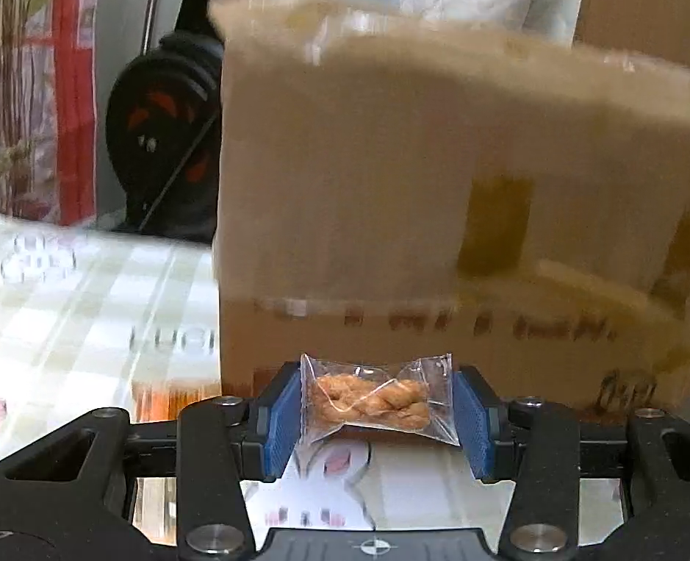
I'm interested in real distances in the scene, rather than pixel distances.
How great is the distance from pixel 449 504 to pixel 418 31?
238mm

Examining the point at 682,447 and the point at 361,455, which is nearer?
the point at 682,447

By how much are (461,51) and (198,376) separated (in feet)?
0.837

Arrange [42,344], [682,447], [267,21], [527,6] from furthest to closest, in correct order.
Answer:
[527,6], [42,344], [267,21], [682,447]

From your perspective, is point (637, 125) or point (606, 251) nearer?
point (637, 125)

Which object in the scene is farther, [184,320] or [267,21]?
[184,320]

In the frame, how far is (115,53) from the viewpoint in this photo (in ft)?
4.499

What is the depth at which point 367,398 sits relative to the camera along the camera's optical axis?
148 mm

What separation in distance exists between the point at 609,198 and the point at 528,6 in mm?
627

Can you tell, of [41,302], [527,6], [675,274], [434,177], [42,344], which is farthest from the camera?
[527,6]

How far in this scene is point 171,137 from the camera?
4.117 feet

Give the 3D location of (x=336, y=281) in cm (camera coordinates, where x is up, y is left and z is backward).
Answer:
(-0.1, 0.4, -25.7)

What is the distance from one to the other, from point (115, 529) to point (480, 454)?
0.072 meters

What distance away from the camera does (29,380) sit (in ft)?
1.032

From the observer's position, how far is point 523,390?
296mm

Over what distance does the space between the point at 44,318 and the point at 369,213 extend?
27.8cm

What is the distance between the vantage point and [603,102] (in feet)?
0.679

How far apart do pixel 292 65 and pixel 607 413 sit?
0.271 m

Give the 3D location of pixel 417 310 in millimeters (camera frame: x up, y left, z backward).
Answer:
(-15, -35, -265)

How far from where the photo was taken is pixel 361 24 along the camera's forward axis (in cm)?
20.1

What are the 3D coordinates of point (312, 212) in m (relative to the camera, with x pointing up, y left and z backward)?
(0.029, 0.014, -0.239)

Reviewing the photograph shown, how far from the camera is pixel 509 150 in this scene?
222 millimetres

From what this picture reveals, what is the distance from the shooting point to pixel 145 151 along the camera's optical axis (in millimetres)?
1310
